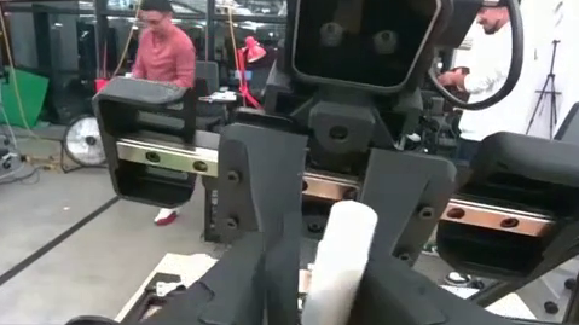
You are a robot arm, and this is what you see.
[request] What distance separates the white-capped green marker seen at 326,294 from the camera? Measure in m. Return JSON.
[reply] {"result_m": 0.08}
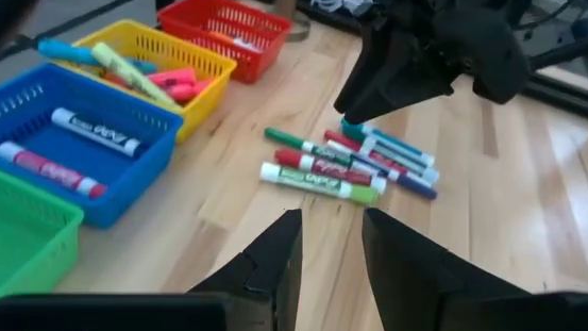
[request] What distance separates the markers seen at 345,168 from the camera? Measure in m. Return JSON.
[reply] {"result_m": 0.37}
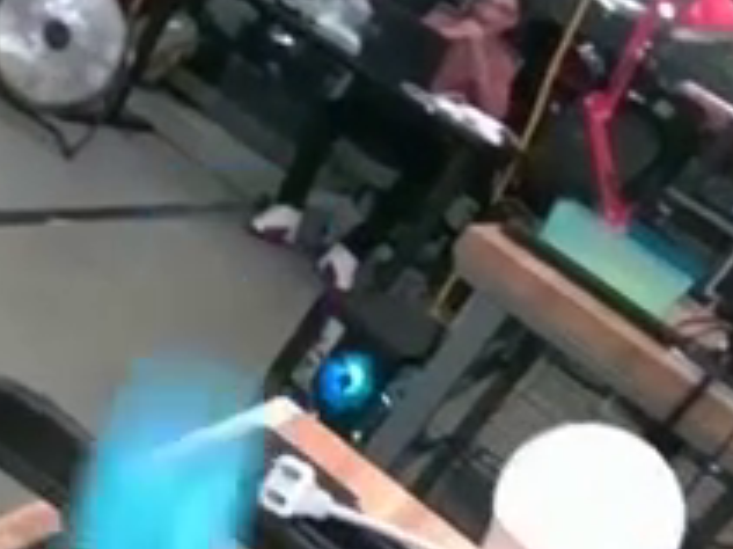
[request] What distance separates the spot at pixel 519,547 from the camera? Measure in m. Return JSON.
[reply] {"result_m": 0.38}
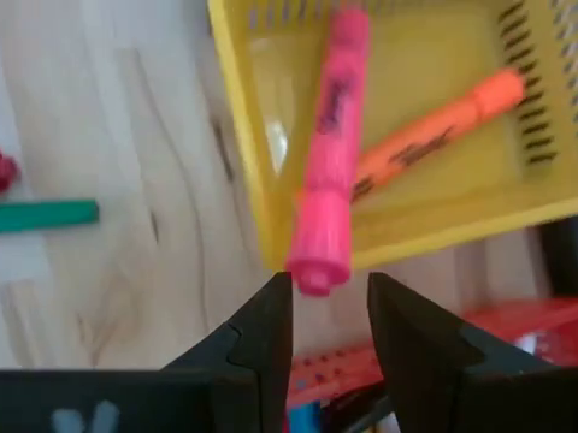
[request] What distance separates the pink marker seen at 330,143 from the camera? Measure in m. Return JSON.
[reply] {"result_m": 0.14}
